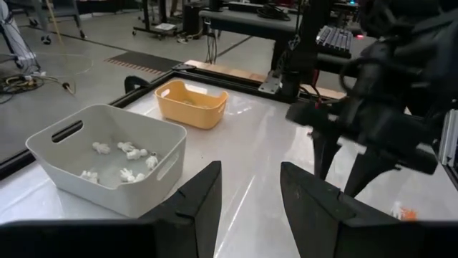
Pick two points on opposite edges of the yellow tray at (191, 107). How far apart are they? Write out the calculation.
True size ≈ 14.8 cm
Edge pixels: (157, 96), (223, 112)
Size in pixels = sqrt((223 - 157)^2 + (112 - 96)^2) = 68 px
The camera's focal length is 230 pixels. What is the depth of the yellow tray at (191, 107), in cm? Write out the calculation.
Depth = focal length * true size / size in pixels = 230 * 14.8 / 68 = 50.1 cm
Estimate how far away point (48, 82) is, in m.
2.449
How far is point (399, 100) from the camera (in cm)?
25.7
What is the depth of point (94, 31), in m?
4.128
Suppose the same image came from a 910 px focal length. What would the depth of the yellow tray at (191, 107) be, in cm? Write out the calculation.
Depth = focal length * true size / size in pixels = 910 * 14.8 / 68 = 198.1 cm
